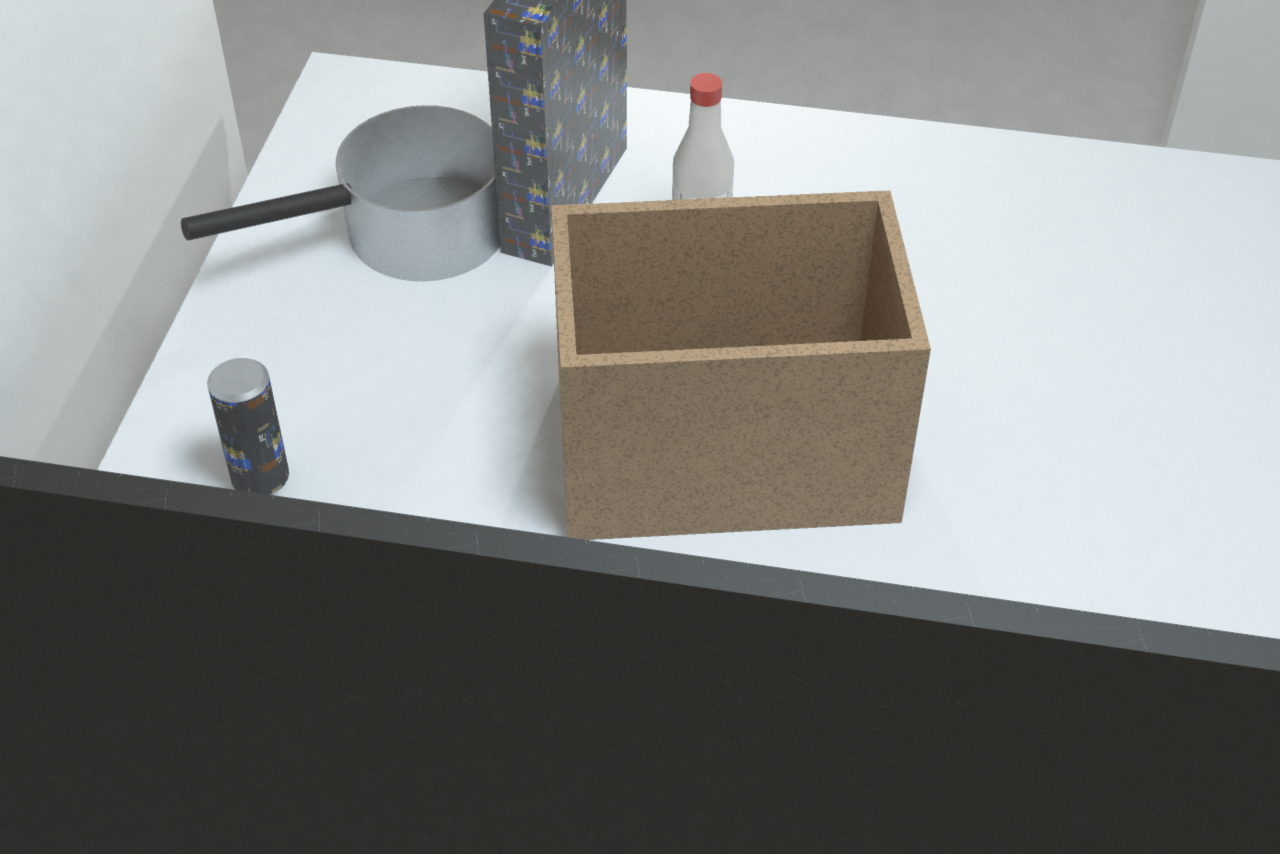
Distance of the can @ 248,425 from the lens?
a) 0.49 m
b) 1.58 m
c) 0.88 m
b
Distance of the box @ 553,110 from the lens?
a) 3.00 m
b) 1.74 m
b
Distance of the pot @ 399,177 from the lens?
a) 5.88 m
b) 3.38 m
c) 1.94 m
c
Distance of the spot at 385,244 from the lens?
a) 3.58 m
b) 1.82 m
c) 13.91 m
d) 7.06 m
b
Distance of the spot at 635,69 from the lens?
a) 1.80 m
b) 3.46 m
b
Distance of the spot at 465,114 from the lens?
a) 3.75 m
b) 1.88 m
b
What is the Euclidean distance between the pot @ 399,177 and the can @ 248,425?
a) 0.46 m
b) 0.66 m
a
